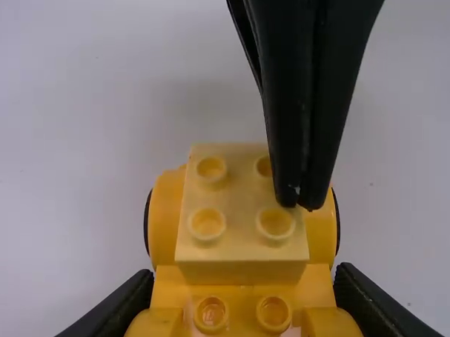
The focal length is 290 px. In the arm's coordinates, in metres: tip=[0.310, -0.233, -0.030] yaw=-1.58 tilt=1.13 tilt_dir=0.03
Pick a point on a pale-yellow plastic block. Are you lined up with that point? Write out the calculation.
Pale-yellow plastic block: at (237, 238)
Spot straight below the gripper: (241, 283)
Offset right in the picture ≈ 0.002 m
Offset up in the picture ≈ -0.001 m
Picture right, in the arm's axes = (cos(yaw), sin(yaw)) = (cos(-1.58), sin(-1.58)) = (-0.009, -1.000)
Picture up, in the arm's axes = (-sin(yaw), cos(yaw)) = (1.000, -0.009)
Move = offset right * picture right + offset up * picture up = 0.002 * (-0.009, -1.000) + (-0.001) * (1.000, -0.009) = (-0.001, -0.002) m
Target = tip + move = (0.310, -0.233) + (-0.001, -0.002) = (0.309, -0.235) m
Length of the move = sqrt((-0.001)^2 + (-0.002)^2) = 0.002 m
Lined up (within 0.02 m)? 0.002 < 0.02, so yes
